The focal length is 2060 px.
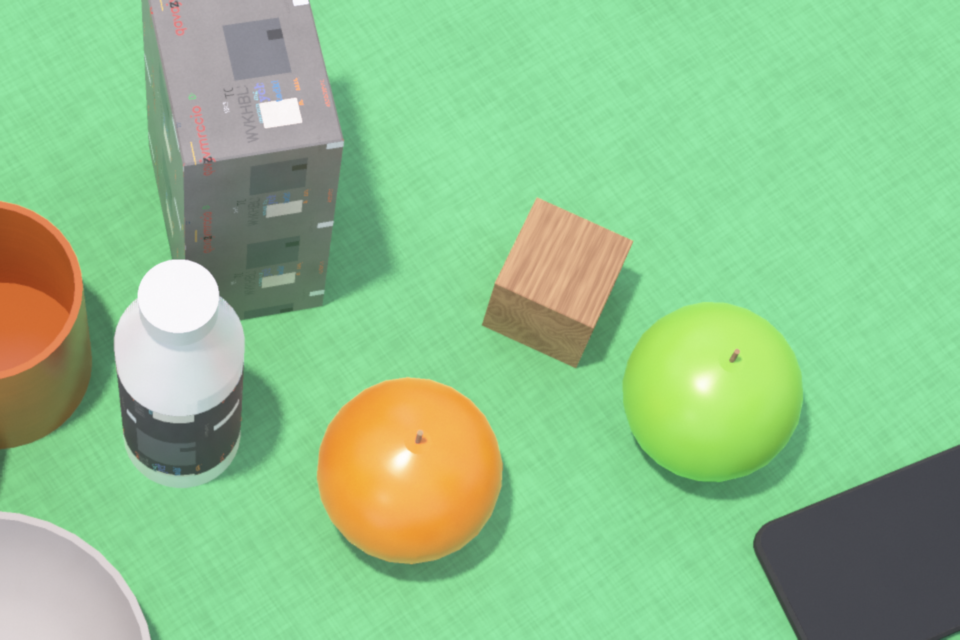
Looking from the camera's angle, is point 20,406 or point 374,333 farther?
point 374,333

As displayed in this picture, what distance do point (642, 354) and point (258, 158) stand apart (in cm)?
20.1

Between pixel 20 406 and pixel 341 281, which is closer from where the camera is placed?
pixel 20 406

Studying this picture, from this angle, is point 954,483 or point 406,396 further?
point 954,483

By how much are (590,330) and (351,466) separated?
13.0cm

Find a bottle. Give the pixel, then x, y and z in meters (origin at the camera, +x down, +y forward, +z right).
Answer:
(180,376), at (0.022, 0.794, -0.116)

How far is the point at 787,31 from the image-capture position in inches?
40.57

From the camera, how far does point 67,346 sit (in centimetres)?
84.2

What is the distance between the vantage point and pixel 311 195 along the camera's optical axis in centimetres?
83.2

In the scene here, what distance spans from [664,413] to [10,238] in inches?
11.37

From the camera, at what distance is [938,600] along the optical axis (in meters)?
0.911

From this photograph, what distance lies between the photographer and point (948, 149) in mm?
1015

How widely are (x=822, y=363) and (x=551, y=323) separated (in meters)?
0.137

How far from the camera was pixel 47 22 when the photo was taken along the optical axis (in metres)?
0.981

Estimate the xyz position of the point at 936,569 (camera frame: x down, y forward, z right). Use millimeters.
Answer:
(111, 917, 203)

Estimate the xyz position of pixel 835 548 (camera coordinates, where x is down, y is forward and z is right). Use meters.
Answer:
(0.102, 0.915, 0.158)

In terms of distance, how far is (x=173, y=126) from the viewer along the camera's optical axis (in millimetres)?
795

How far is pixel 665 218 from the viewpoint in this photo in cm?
98.0
